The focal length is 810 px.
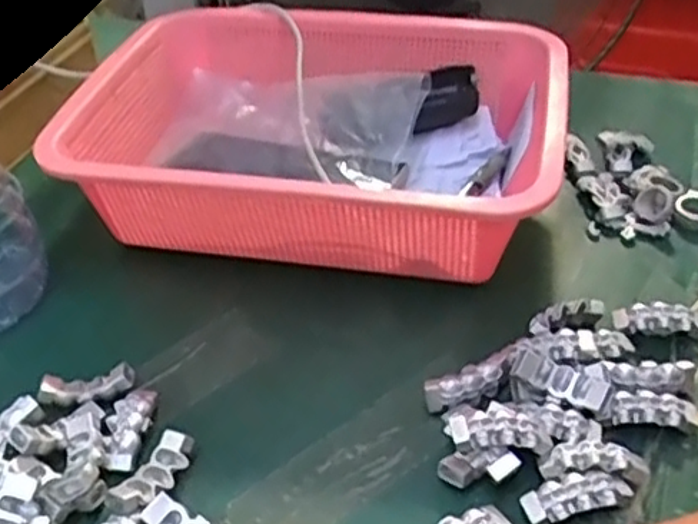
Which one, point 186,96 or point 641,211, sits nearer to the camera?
point 641,211

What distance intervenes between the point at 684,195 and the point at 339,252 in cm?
22.3

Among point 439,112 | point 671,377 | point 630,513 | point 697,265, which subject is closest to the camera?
point 630,513

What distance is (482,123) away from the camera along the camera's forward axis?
0.56 meters

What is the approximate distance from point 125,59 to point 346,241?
22.0cm

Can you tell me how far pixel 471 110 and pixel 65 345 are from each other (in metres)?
0.30

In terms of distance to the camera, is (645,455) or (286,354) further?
(286,354)

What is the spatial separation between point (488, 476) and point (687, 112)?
0.37 metres

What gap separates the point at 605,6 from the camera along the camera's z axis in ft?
2.43

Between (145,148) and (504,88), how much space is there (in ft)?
0.81

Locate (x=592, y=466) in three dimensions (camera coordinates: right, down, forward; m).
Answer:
(0.110, 0.092, 0.363)

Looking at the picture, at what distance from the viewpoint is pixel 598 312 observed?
0.44 meters

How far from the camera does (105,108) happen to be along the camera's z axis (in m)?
0.52

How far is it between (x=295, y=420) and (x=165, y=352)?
0.282 ft

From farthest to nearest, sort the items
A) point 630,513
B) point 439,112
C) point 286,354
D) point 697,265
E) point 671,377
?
point 439,112
point 697,265
point 286,354
point 671,377
point 630,513

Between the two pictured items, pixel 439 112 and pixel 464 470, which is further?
pixel 439 112

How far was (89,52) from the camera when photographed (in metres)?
0.66

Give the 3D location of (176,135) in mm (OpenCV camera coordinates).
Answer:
(-118, -87, 554)

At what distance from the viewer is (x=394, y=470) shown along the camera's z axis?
1.257 ft

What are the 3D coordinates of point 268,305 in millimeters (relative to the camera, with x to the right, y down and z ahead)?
(-47, 26, 471)

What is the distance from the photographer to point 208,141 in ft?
1.72

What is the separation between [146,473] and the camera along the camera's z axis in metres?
0.38

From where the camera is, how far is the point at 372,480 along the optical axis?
380mm
